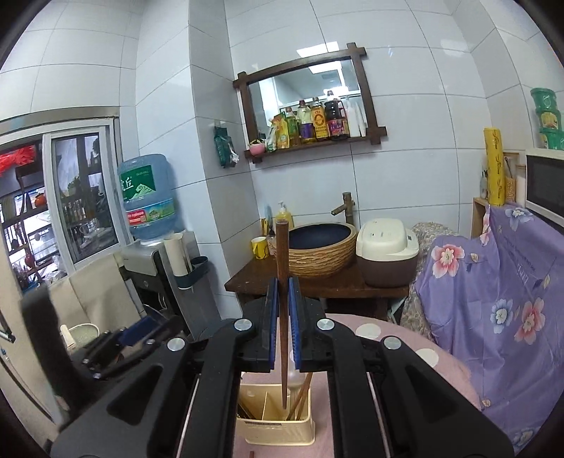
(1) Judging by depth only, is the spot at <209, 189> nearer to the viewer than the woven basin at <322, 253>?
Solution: no
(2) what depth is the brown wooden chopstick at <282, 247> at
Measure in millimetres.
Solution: 115 mm
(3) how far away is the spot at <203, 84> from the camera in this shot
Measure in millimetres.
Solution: 873 mm
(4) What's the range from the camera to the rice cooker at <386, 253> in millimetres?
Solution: 648 mm
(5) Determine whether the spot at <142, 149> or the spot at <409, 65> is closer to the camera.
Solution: the spot at <409, 65>
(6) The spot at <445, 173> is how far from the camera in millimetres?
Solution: 887 mm
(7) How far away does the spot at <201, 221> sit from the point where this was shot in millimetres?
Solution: 1005 mm
